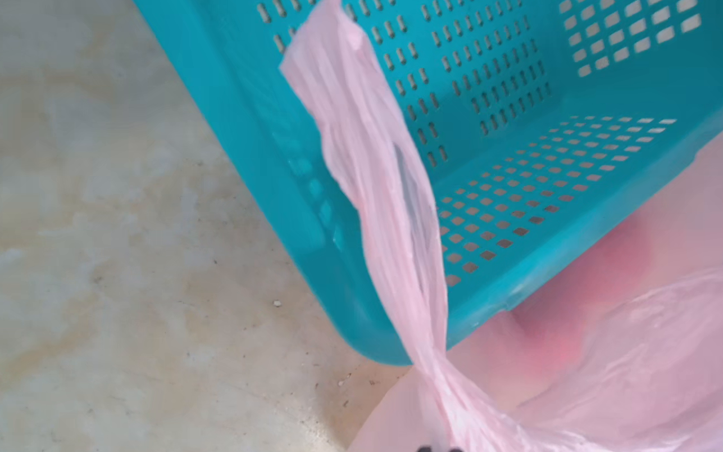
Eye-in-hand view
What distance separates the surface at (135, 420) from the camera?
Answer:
21.5 cm
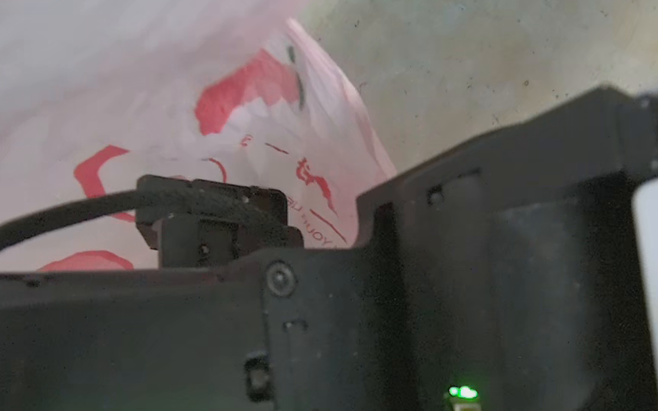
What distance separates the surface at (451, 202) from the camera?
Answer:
8.3 cm
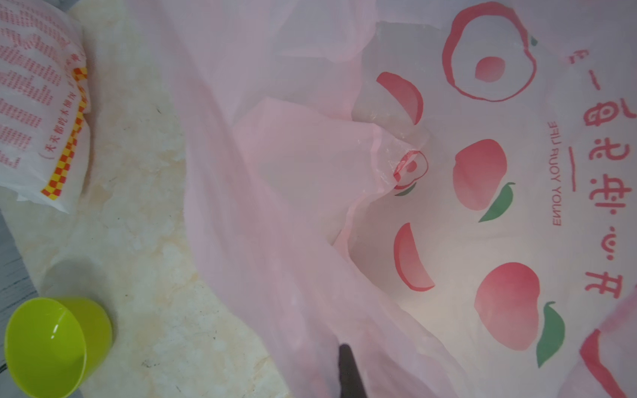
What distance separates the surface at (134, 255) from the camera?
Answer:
32.3 cm
